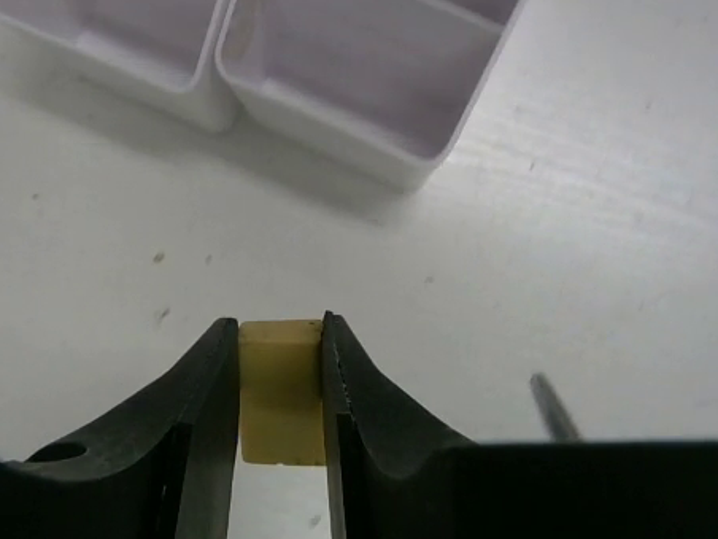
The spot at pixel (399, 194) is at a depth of 297 mm.
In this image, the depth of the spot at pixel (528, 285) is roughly 297 mm.
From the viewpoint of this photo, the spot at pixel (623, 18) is 301 mm away.
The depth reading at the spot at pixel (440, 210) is 297 mm.
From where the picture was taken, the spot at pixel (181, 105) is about 260 mm away.
